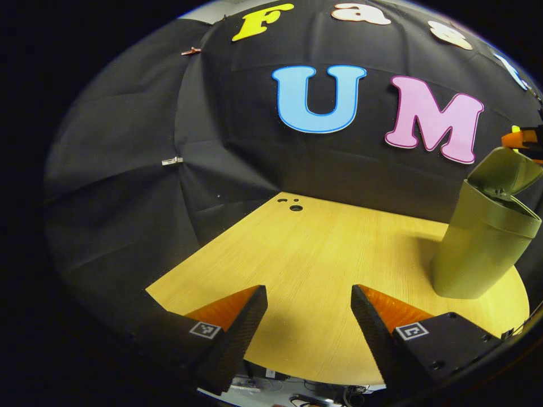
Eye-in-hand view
* **camera-nearest of the spot at pixel (310, 304) and the bare desk at pixel (311, 254):** the spot at pixel (310, 304)
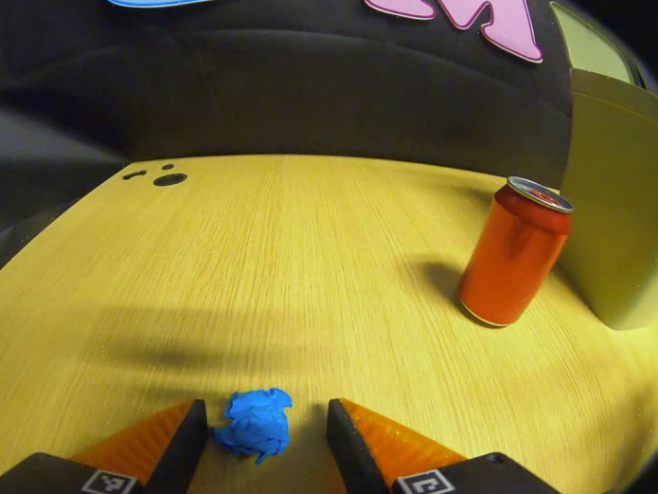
* **camera-nearest of the orange pop can at pixel (514, 251) and the wooden desktop at pixel (279, 251):** the orange pop can
